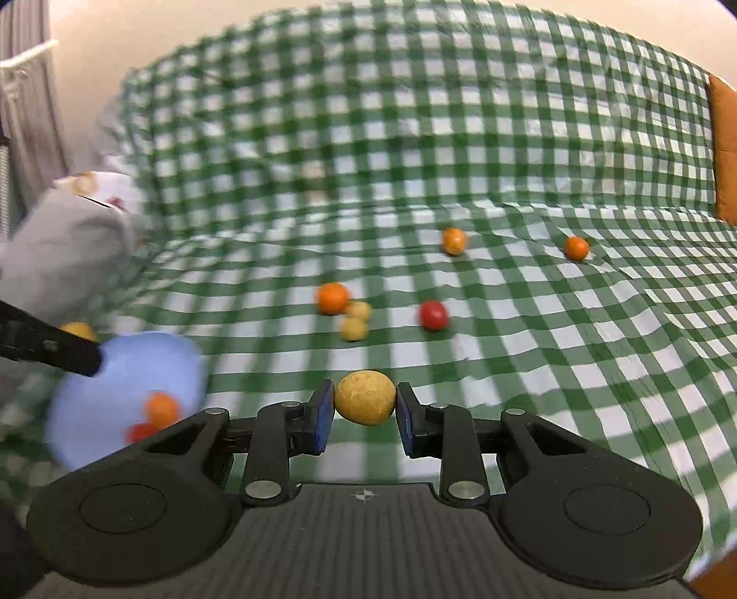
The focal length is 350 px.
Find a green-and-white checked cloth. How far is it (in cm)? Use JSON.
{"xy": [300, 150], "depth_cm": 58.3}
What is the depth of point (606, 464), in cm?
5.5
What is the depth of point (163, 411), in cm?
25.7
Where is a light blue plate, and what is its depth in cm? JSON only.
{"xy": [90, 414], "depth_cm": 27.5}
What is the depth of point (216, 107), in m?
0.539
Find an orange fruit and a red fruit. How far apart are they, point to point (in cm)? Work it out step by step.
Orange fruit: pixel (334, 296), depth ≈ 39.0 cm
Red fruit: pixel (433, 314), depth ≈ 35.4 cm
Difference across the image ≈ 10.8 cm
Depth difference = 39.0 − 35.4 = 3.6 cm
Straight-line distance = √(difference across the image² + depth difference²) = √(10.8² + 3.6²) = 11.4 cm
